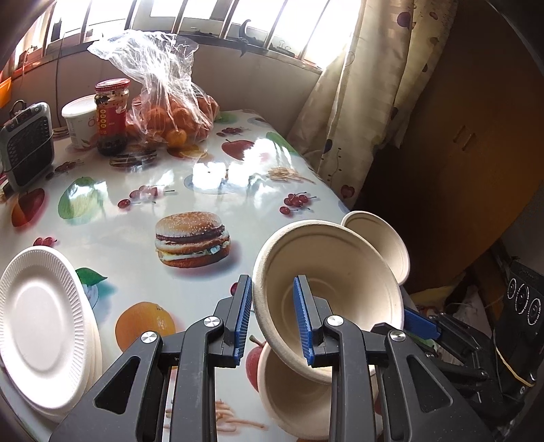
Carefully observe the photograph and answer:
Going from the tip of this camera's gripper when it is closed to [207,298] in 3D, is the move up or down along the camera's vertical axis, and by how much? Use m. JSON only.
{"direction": "down", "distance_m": 0.039}

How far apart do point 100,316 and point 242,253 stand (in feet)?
0.609

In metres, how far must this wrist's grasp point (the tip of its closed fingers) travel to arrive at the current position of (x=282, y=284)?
0.027

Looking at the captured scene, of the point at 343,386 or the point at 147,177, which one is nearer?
the point at 343,386

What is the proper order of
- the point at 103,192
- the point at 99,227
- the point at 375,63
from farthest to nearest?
the point at 375,63, the point at 103,192, the point at 99,227

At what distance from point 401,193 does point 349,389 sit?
101.0 centimetres

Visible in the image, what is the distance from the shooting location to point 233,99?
55.2 cm

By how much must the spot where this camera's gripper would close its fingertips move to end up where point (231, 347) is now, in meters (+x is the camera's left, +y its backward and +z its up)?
(0.015, 0.060, -0.012)

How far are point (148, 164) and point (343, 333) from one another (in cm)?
36.1

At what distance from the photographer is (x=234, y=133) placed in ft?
1.503

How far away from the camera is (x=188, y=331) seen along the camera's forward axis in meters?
0.072

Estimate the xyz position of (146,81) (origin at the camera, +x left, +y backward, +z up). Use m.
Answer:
(0.232, -0.266, 0.273)

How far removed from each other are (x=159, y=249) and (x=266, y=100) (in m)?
0.608

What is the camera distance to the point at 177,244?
0.762 feet

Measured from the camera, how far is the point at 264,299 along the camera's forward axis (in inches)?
4.61

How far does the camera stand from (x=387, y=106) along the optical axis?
0.433m

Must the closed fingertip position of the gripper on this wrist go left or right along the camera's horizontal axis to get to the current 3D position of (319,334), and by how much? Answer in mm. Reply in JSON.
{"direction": "right", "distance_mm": 20}

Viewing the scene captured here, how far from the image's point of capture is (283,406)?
0.143 metres

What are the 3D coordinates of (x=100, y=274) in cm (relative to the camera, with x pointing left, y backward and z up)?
(18.6, -16.8, -5.1)

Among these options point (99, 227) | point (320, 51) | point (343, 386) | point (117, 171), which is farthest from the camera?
point (320, 51)

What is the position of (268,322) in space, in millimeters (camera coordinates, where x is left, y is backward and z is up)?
(1, -109, -53)

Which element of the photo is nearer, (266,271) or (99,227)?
(266,271)

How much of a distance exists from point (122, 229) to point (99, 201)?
0.230 feet

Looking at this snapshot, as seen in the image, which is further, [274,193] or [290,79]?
[290,79]

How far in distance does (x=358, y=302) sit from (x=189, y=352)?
0.153 metres

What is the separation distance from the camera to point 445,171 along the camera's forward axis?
2.078 ft

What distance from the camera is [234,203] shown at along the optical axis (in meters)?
0.309
